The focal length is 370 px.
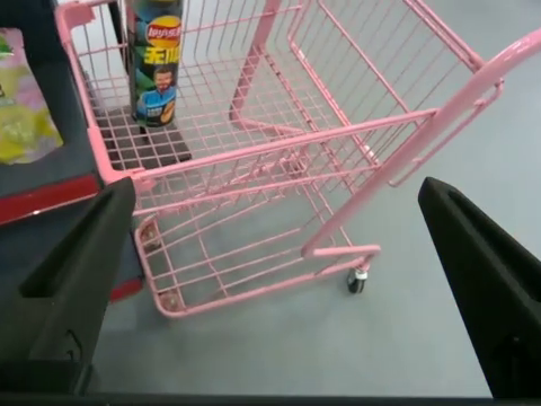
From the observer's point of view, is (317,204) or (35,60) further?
(317,204)

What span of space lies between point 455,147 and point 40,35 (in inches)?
57.13

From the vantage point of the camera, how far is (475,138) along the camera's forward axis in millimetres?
1576

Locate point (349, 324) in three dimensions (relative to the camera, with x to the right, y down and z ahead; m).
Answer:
(0.231, 0.359, 1.114)

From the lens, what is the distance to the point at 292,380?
3.322ft

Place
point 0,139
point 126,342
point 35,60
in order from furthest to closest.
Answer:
point 126,342 > point 35,60 > point 0,139

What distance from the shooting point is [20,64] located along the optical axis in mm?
478

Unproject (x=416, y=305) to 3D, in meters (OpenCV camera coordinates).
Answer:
(0.446, 0.316, 1.178)

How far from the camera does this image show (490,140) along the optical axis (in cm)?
158.5

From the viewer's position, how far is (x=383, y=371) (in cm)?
107.1

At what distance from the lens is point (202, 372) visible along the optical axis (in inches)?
38.33

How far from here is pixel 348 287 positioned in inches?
45.69

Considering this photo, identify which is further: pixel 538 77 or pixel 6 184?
pixel 538 77

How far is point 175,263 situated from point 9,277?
40.8 centimetres

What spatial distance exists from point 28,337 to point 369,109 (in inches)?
63.45

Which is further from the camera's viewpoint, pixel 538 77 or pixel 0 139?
pixel 538 77

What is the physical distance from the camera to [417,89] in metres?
1.683

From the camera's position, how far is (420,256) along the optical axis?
1258 mm

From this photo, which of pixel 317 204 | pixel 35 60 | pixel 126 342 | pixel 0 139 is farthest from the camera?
pixel 317 204

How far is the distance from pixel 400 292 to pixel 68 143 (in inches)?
40.03

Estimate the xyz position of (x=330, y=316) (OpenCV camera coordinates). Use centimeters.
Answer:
(17.5, 33.6, 111.2)

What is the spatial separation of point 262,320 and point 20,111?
0.794 meters

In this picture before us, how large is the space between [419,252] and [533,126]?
886 mm
